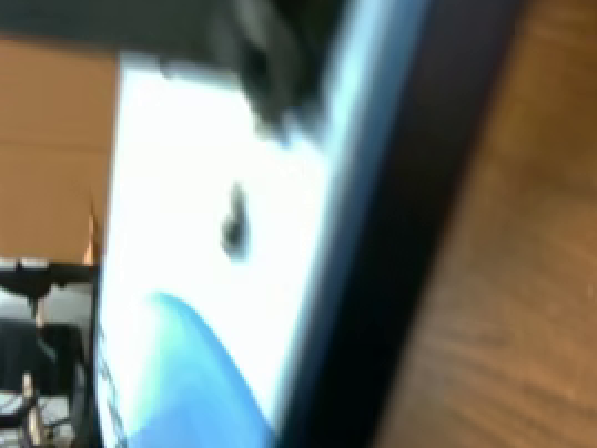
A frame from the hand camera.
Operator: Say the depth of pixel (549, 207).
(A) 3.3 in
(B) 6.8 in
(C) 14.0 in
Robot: C
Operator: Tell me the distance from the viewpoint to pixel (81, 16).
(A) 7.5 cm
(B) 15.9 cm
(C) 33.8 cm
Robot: A
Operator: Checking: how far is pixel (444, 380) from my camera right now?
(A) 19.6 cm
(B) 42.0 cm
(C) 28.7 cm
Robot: B
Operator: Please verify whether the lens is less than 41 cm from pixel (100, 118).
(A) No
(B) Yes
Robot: A
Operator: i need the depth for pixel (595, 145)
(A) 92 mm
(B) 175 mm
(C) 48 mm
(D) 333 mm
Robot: D
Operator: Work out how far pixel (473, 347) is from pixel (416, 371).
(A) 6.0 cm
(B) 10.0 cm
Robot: A
